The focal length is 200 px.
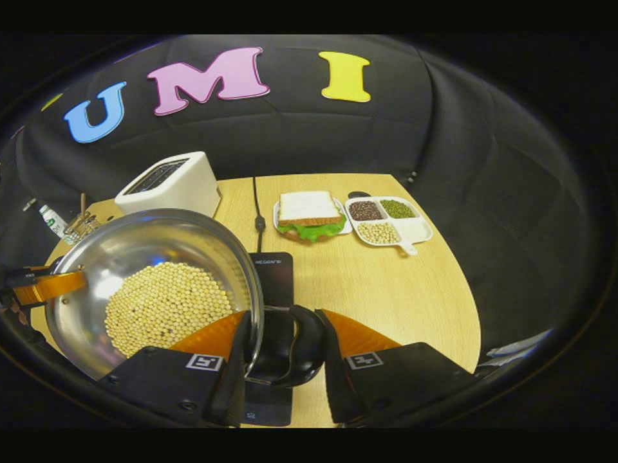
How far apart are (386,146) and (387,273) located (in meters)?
0.544

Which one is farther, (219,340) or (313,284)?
(313,284)

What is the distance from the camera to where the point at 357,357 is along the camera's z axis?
64 millimetres

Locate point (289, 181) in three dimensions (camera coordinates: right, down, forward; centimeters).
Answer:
(-4.4, -13.8, 45.4)

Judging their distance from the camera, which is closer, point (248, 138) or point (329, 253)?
point (329, 253)

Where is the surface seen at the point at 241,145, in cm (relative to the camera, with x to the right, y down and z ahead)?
(-20.6, -32.5, 54.3)

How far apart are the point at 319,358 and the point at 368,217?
318mm

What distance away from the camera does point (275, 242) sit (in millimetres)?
308

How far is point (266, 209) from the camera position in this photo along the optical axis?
0.371 m

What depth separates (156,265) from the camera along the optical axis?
184 mm

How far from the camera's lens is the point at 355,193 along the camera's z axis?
436mm

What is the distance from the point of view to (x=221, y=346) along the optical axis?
73 mm

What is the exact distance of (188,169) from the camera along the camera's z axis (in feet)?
0.829

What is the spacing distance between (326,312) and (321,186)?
1.211 ft

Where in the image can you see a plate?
(347, 229)

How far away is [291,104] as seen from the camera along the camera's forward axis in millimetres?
447

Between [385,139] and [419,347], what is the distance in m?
0.692
